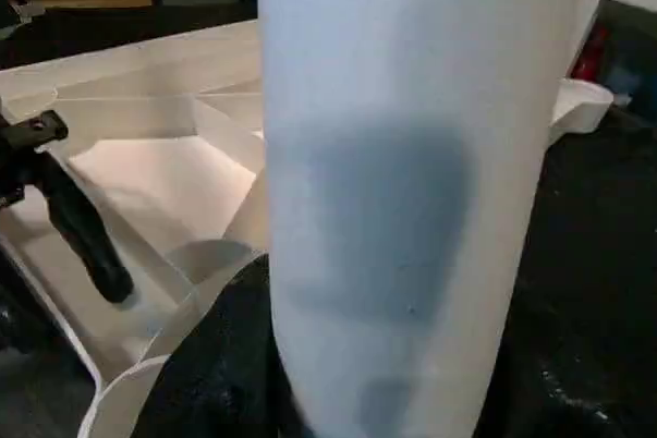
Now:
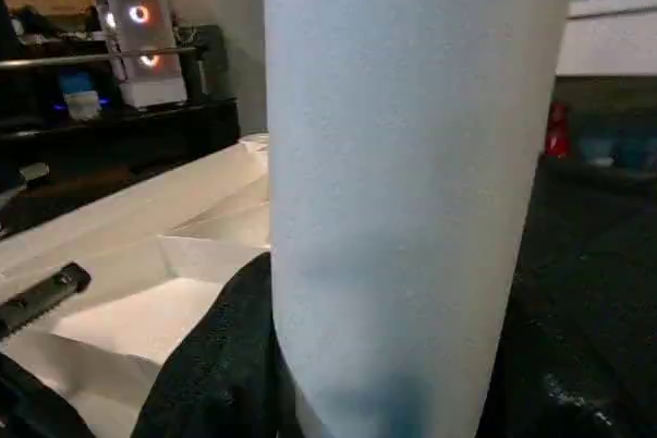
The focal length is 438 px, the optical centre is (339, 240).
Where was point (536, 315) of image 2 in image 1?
on the gripper
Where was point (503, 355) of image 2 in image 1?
on the gripper
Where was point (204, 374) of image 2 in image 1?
on the gripper
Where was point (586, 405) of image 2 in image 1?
on the gripper
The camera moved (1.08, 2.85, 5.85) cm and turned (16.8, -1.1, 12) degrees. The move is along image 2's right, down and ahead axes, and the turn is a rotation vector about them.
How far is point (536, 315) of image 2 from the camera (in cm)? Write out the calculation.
Same point in image 1: it moves with the camera, so can't triangulate
Depth ~ 7.5 cm
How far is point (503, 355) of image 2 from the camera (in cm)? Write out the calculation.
Same point in image 1: it moves with the camera, so can't triangulate
Depth ~ 7.5 cm
